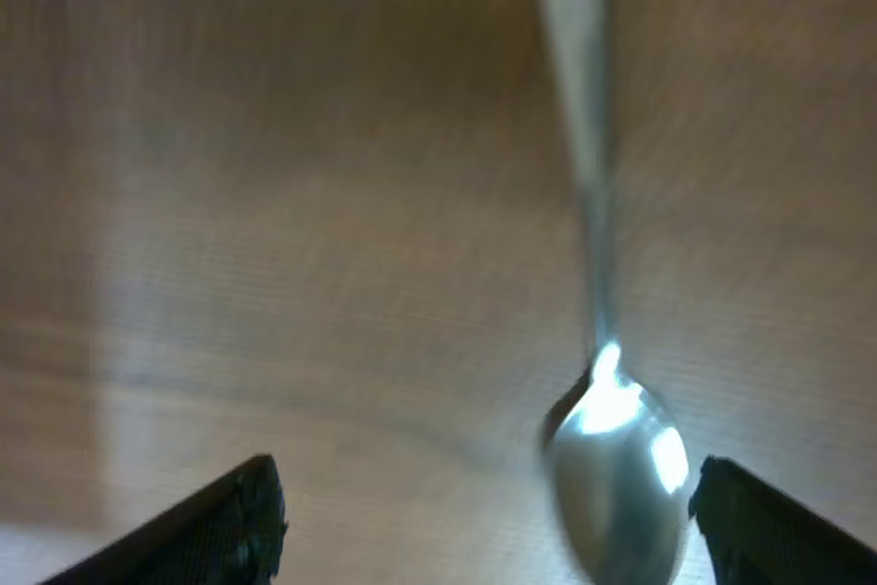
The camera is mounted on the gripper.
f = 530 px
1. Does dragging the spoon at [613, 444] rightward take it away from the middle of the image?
yes
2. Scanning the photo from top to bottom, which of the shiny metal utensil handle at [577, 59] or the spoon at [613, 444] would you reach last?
the spoon
